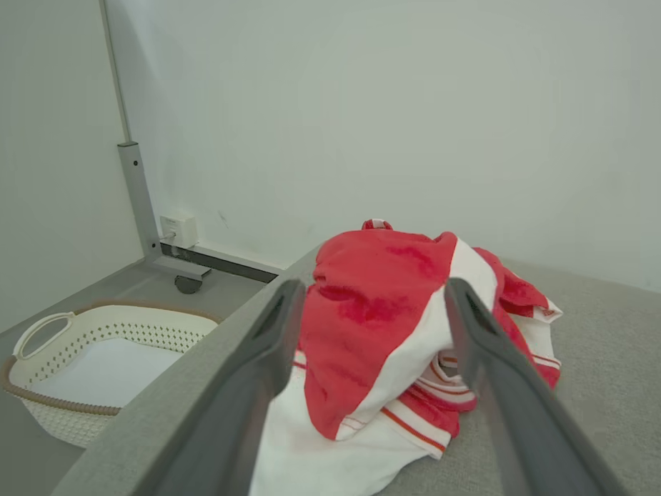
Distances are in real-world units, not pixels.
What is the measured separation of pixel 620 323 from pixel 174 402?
36.3 centimetres

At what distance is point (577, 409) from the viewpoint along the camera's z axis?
0.210 m

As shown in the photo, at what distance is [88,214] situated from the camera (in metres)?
0.767

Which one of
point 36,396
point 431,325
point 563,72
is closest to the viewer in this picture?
point 431,325

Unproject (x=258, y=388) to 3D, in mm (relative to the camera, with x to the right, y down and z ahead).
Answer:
(-15, 29, 75)

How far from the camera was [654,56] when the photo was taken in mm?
457

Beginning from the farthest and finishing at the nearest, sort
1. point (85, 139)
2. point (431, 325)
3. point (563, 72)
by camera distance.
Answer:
point (85, 139), point (563, 72), point (431, 325)

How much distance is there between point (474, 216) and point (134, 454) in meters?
0.636

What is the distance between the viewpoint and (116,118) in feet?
2.528

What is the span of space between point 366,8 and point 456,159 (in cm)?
31.4

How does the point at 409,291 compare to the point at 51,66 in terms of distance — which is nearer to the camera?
the point at 409,291

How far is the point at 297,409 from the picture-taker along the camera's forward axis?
19.9 centimetres

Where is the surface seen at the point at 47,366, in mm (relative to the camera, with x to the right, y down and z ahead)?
(-465, 196, 610)

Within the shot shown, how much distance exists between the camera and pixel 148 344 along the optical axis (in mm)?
706

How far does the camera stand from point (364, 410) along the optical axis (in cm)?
18.3

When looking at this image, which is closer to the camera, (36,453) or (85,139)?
(36,453)

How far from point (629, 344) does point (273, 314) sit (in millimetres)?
319

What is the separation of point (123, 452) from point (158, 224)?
0.891 meters

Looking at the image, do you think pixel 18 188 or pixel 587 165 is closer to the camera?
pixel 587 165

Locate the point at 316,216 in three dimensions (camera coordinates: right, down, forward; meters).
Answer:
(-0.031, -0.072, 0.819)

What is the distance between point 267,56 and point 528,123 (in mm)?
520

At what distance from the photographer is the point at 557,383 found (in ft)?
0.754

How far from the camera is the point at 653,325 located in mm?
285
